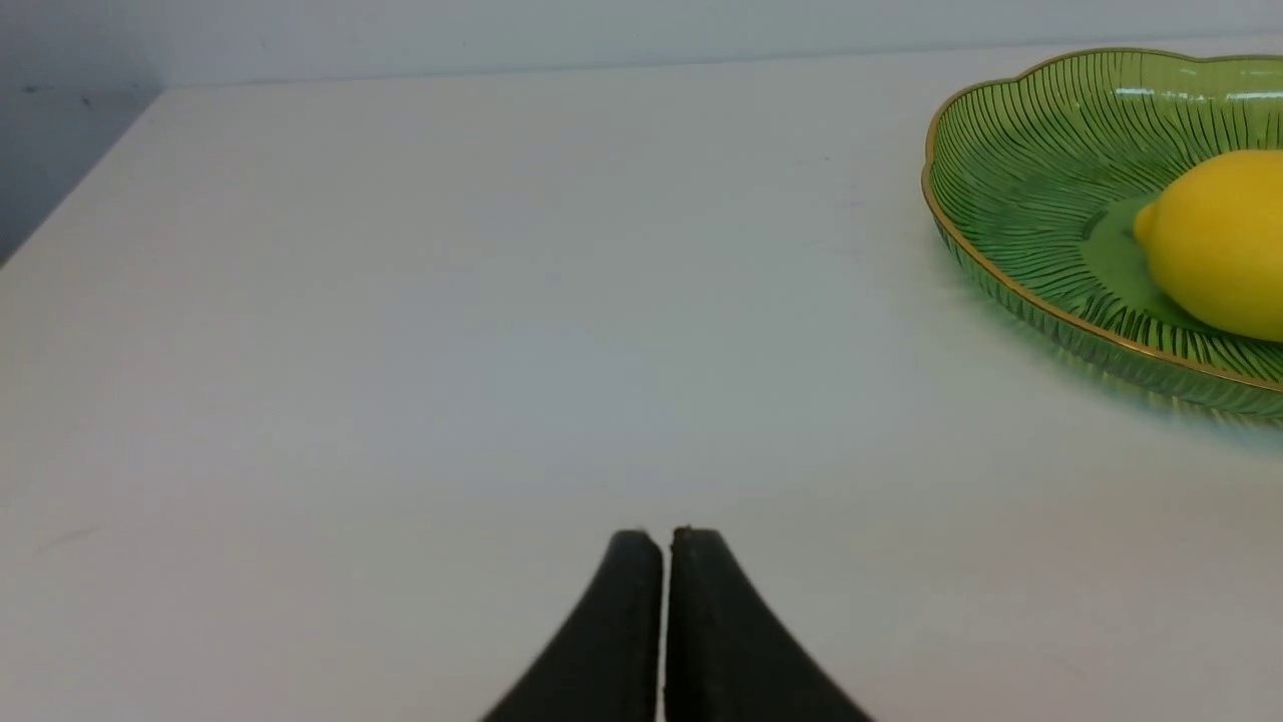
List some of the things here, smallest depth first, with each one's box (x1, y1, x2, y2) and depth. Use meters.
1. yellow lemon: [1133, 150, 1283, 342], 0.336 m
2. green plate: [922, 49, 1283, 419], 0.443 m

